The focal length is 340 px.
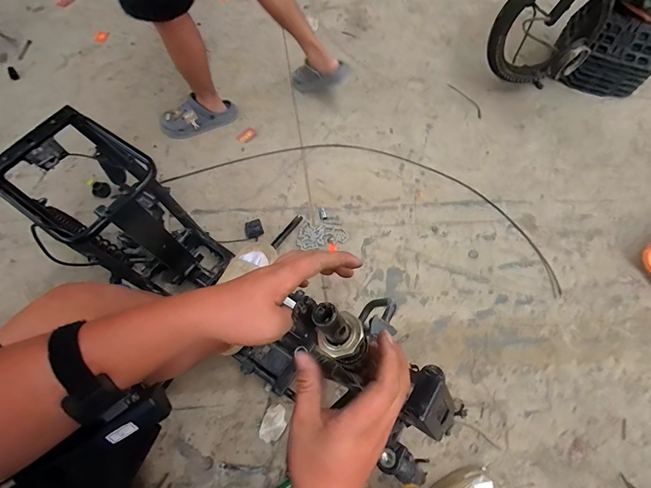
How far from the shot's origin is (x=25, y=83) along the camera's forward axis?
50.94 inches

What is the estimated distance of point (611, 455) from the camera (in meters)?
0.779

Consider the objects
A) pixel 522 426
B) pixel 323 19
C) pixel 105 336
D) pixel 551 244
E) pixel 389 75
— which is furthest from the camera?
pixel 323 19

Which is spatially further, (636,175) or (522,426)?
(636,175)

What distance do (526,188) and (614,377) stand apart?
0.585 meters

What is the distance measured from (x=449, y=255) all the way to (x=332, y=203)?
0.394 m

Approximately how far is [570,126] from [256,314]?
139.9 cm

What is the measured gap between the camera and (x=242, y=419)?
2.665 feet

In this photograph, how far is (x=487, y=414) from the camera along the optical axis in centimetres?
82.4

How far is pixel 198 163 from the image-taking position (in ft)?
3.721

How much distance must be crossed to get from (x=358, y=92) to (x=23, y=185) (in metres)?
1.179

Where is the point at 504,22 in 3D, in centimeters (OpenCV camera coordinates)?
(58.4, -72.0, 109.2)

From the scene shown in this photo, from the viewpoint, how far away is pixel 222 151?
115.0 centimetres

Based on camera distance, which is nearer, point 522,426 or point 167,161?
point 522,426

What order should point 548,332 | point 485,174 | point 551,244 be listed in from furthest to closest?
1. point 485,174
2. point 551,244
3. point 548,332

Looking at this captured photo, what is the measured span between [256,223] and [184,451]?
613mm

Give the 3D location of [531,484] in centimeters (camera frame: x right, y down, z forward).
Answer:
(46.6, 54.6, 76.0)

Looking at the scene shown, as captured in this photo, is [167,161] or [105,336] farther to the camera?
[167,161]

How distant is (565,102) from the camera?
4.140ft

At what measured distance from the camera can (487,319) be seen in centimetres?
92.2

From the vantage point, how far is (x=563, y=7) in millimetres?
1005

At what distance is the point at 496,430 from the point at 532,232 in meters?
0.589

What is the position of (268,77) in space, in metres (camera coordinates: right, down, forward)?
(-0.227, -0.668, 1.345)
